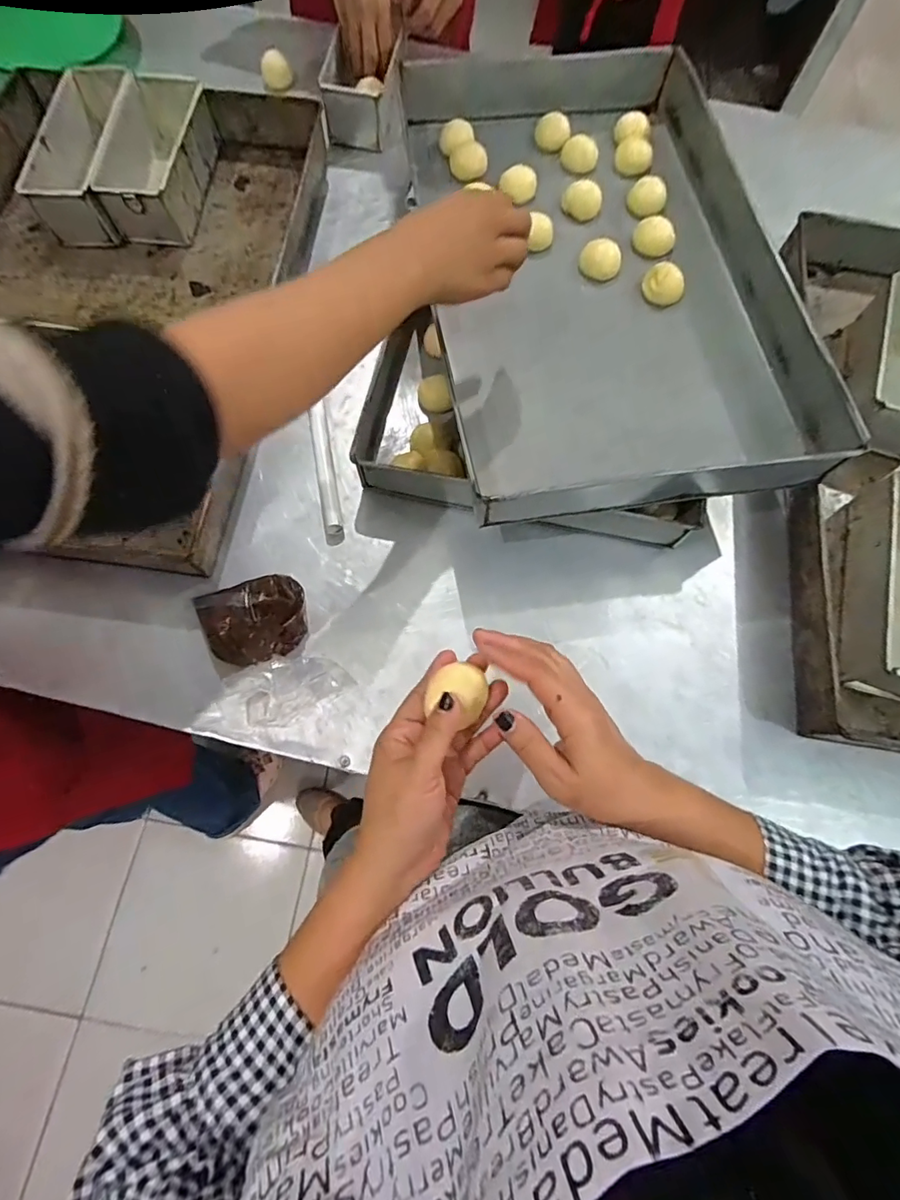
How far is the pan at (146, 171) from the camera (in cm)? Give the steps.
Edge pixels: (154, 76), (154, 245)
Actual span ≈ 21.8 cm
Span in pixels = 245 - 76 = 169 px
Focal length ≈ 510 px
Depth = focal length · actual span / span in pixels = 510 · 21.8 / 169 = 65.8 cm
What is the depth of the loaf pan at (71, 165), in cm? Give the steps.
Edge pixels: (73, 69), (68, 246)
Actual span ≈ 22.8 cm
Span in pixels = √((73 - 68)² + (246 - 69)²) = 177 px
Depth = focal length · actual span / span in pixels = 510 · 22.8 / 177 = 65.7 cm
